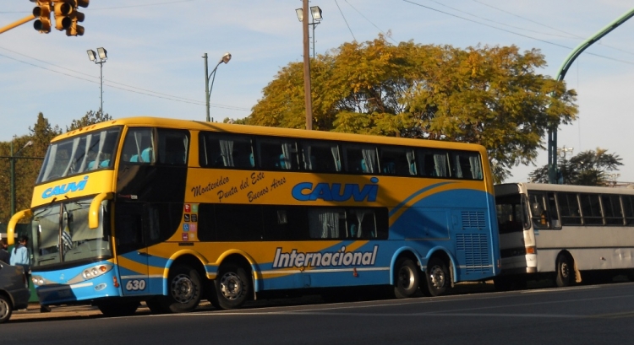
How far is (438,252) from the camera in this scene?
24516mm

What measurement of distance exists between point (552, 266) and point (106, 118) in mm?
44795

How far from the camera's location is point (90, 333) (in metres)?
12.8

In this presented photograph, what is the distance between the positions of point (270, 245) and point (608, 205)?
14176 mm

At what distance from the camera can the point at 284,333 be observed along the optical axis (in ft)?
39.3

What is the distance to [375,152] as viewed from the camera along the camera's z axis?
23.2m

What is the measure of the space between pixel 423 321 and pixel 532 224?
14605 millimetres

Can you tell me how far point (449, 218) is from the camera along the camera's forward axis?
24672 mm

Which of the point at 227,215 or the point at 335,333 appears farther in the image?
the point at 227,215

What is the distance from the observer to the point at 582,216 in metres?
29.2

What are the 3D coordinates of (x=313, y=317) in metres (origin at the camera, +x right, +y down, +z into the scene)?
(-0.06, 2.27, 14.85)

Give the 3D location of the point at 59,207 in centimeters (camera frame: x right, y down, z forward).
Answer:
(-510, 69, 1886)

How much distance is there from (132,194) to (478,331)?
8983 millimetres

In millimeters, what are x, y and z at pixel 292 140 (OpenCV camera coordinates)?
(-541, -722, 21391)

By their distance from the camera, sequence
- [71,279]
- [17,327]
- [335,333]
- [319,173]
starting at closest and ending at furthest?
[335,333] → [17,327] → [71,279] → [319,173]

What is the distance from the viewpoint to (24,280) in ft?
57.5

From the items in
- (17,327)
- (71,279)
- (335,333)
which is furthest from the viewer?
(71,279)

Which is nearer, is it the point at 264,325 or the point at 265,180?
the point at 264,325

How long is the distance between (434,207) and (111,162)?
913 cm

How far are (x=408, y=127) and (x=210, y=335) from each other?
24470mm

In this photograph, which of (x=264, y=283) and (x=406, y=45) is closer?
(x=264, y=283)

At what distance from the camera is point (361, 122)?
116 ft

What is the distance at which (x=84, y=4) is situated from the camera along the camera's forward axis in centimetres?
1644
